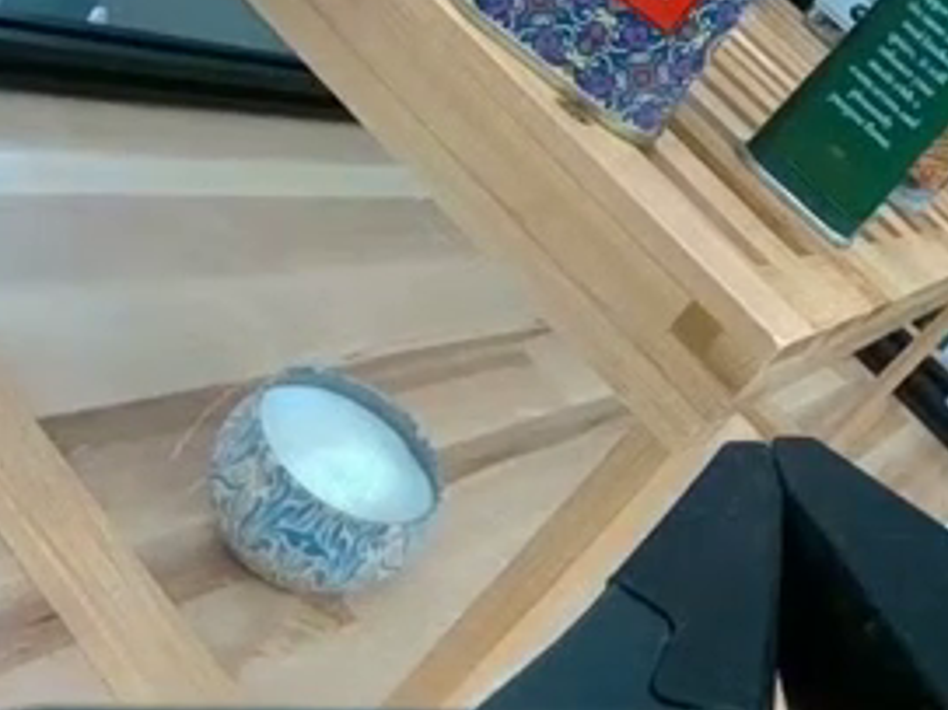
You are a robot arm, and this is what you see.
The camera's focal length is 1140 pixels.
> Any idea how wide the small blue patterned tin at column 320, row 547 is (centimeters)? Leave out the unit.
6.3
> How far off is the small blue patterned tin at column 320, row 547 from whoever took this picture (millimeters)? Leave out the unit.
292
